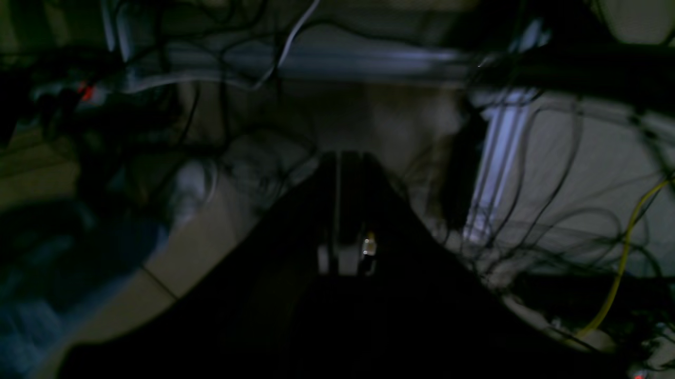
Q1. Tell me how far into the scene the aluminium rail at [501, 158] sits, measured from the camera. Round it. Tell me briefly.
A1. Looking through the camera, the aluminium rail at [501, 158] is about 63 cm away.

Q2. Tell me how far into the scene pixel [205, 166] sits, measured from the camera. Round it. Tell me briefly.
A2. Looking through the camera, pixel [205, 166] is about 79 cm away.

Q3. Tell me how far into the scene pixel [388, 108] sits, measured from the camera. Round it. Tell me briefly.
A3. Looking through the camera, pixel [388, 108] is about 66 cm away.

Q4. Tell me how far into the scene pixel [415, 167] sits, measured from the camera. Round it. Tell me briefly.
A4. Looking through the camera, pixel [415, 167] is about 71 cm away.

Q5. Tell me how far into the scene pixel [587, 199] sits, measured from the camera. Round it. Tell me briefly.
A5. Looking through the camera, pixel [587, 199] is about 70 cm away.

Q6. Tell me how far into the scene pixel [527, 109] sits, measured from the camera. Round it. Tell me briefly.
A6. Looking through the camera, pixel [527, 109] is about 65 cm away.

